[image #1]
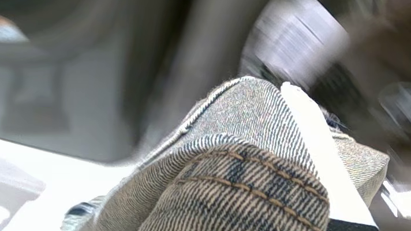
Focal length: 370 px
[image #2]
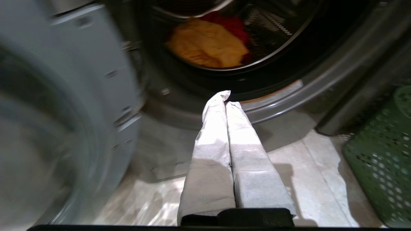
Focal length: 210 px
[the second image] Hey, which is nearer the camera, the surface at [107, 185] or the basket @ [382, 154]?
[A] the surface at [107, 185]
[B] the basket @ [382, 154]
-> A
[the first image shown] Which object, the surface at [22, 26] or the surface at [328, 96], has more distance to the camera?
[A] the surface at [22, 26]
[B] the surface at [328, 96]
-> A
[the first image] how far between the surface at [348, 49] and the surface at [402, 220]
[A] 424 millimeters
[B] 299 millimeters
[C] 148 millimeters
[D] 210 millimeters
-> A
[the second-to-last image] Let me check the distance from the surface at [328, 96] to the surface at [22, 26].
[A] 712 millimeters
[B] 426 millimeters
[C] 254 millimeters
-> B
